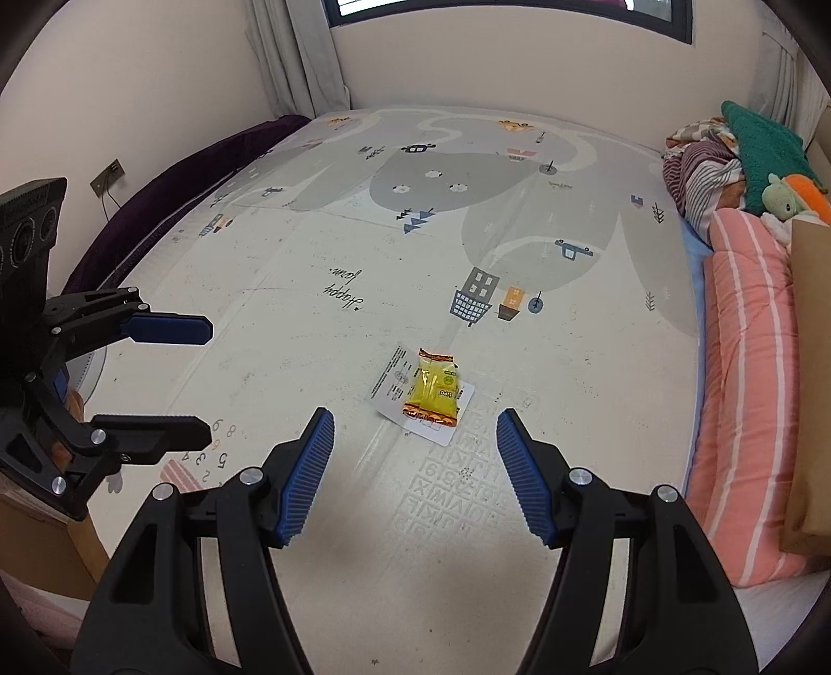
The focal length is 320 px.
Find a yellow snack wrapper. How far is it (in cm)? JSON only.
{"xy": [431, 402], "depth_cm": 38.6}
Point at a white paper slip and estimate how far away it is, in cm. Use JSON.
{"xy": [393, 388], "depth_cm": 39.8}
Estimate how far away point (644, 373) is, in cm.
36.8
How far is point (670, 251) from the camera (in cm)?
49.0
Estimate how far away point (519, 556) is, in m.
0.282
